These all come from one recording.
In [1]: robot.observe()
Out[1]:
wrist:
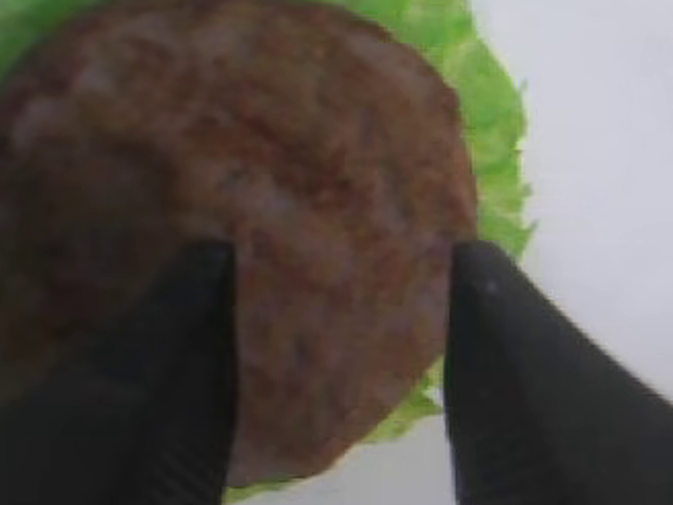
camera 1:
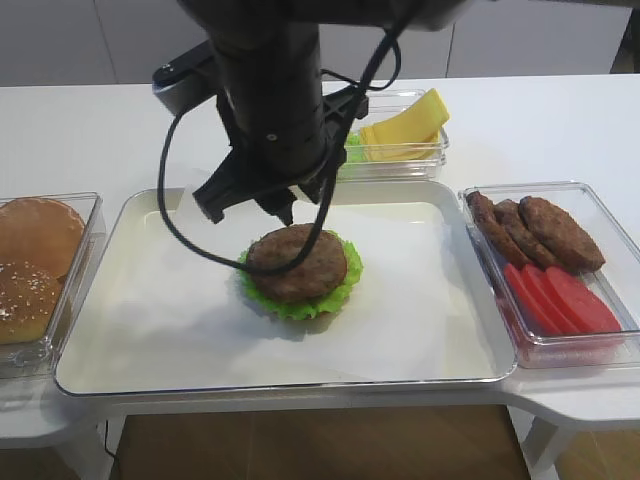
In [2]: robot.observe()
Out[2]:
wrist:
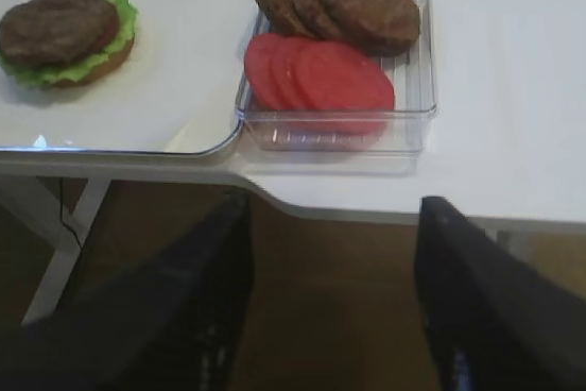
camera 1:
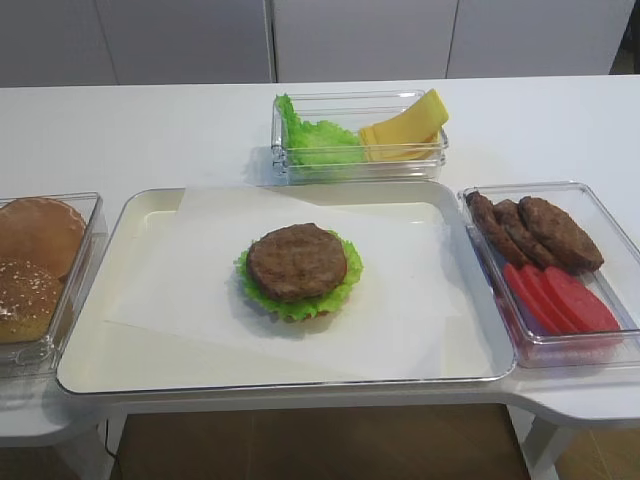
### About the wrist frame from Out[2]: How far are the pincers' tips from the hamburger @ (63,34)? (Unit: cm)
37.0 cm.

